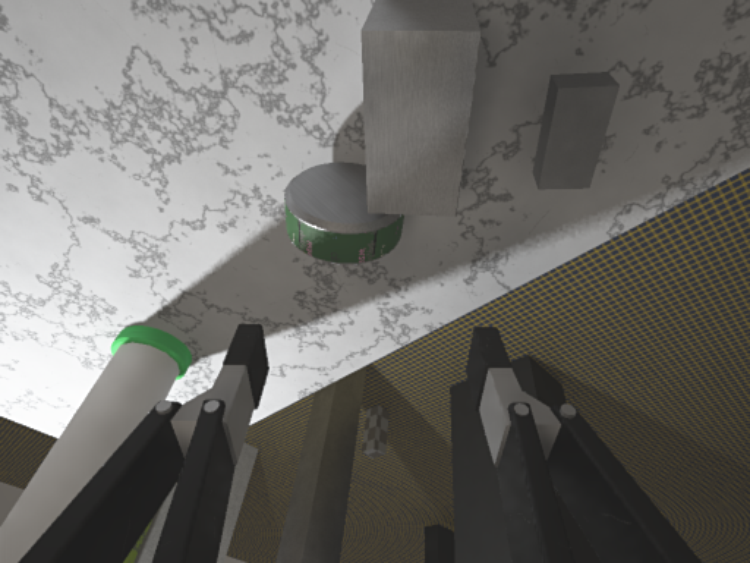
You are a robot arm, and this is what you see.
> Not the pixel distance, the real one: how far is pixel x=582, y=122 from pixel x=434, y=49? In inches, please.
4.9 inches
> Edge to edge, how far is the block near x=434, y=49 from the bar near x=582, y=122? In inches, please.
2.2 inches
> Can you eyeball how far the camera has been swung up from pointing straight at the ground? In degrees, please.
44°
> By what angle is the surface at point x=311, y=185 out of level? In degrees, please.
90°
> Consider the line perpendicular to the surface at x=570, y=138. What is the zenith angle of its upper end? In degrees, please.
0°
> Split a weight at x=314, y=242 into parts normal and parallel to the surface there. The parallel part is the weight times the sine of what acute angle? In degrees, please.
21°
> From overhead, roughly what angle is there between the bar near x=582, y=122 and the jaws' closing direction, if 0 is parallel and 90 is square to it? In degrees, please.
84°
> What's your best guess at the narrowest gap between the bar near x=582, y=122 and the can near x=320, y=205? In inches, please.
3.7 inches
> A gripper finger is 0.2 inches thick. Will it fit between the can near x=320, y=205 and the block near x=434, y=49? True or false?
true
